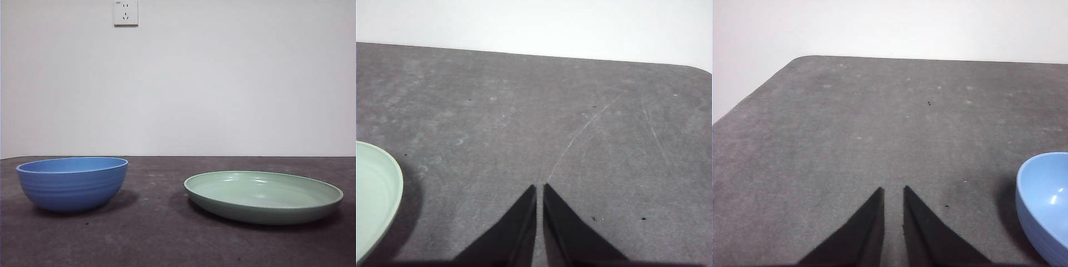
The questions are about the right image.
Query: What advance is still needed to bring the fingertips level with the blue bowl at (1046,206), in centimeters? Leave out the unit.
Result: 11.6
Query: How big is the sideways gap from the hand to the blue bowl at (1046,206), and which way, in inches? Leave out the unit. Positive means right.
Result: 6.2
